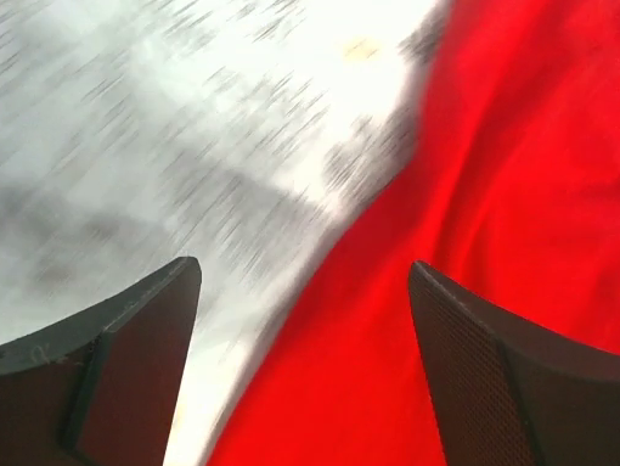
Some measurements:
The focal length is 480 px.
depth of point (310, 136) relative to point (101, 79), how much more
(Unit: inches) 1.4 in.
Which of the two, point (403, 353) or point (477, 35), is further from the camera? Point (403, 353).
How far back from the lens is point (495, 291)? (Unit: inches) 9.4 in.
What depth would a depth sensor at the camera report for point (422, 118)? (Unit: inches) 7.9 in.
What's the range from the camera to point (393, 89)? (Unit: inches) 7.6 in.
